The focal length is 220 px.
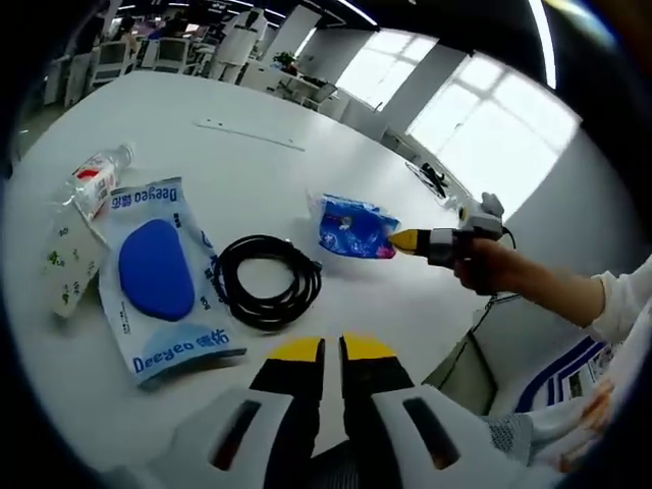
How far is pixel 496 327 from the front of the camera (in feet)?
5.090

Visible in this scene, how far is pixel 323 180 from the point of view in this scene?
46.1 cm

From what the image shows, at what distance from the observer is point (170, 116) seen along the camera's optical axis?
0.316m

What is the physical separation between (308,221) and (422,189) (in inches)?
35.86

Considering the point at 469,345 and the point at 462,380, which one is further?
the point at 469,345

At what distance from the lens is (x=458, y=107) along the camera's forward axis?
1967 millimetres

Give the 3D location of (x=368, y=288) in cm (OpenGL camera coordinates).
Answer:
(5.2, -6.8, -30.6)

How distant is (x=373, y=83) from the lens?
3.006 meters

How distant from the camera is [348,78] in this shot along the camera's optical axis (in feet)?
11.349

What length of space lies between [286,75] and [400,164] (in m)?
2.672

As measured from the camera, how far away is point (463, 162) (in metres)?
2.026

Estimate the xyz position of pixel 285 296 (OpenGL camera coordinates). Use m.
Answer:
(-0.049, -0.058, -0.217)

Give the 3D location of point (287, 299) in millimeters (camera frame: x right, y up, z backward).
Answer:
(-47, -60, -218)

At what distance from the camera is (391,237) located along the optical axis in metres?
0.302

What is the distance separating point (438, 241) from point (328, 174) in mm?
323

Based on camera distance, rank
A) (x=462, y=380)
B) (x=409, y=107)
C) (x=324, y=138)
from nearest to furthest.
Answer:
(x=324, y=138) → (x=462, y=380) → (x=409, y=107)

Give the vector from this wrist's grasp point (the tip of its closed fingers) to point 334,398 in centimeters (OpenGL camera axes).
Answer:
(0.5, -10.4, -4.6)

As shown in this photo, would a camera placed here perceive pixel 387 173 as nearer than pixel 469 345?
Yes

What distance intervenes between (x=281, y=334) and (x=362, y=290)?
0.460 feet

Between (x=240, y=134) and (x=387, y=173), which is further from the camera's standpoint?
(x=387, y=173)

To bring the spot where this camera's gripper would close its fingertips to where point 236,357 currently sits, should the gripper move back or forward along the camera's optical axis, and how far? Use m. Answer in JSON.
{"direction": "forward", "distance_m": 0.030}

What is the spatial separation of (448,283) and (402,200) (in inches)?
13.35

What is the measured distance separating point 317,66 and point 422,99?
135.23 inches

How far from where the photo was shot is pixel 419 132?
8.122 feet

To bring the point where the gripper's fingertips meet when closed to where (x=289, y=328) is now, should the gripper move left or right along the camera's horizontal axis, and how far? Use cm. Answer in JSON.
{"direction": "left", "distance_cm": 4.0}

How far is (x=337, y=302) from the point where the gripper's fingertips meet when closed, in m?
0.138

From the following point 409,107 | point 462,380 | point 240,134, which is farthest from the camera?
point 409,107
